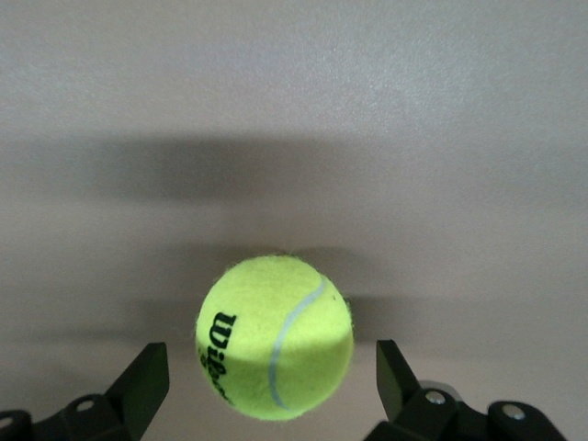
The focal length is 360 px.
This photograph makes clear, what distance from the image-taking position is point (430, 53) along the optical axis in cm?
15.5

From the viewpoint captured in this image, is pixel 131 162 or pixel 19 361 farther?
pixel 19 361

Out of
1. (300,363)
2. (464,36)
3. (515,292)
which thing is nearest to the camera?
(300,363)

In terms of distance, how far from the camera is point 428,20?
5.98 inches

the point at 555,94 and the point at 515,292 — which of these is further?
the point at 515,292

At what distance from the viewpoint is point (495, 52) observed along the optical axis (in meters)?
0.15

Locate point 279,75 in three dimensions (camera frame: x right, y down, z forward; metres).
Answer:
(-0.007, -0.065, 0.159)

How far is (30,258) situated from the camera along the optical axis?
0.599 ft

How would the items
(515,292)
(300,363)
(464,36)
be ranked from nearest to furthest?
(300,363)
(464,36)
(515,292)

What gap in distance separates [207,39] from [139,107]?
0.143 feet

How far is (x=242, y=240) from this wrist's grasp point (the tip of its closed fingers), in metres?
0.06

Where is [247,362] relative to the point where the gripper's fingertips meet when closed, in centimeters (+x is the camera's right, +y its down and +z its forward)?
(-0.7, -0.9, -3.6)

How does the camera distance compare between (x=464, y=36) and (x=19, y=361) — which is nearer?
(x=464, y=36)

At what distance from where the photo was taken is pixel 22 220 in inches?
6.99

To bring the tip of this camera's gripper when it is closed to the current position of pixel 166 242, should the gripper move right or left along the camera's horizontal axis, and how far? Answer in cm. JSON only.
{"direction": "left", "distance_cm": 5.4}

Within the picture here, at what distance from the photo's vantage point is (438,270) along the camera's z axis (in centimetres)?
18.0

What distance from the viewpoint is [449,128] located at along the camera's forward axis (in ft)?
0.53

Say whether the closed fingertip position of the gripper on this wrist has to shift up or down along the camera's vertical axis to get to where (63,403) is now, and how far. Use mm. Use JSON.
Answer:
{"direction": "down", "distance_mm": 46}

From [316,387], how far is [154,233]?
0.11 meters

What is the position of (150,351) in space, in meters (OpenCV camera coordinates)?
(-0.058, 0.052, 0.141)

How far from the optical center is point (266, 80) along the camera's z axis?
0.522 feet

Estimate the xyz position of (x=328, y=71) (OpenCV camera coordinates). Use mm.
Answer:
(14, -67, 158)

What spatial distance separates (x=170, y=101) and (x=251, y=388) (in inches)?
5.02

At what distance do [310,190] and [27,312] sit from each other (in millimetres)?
167

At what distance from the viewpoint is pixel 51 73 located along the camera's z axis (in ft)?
0.52

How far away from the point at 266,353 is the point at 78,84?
145mm
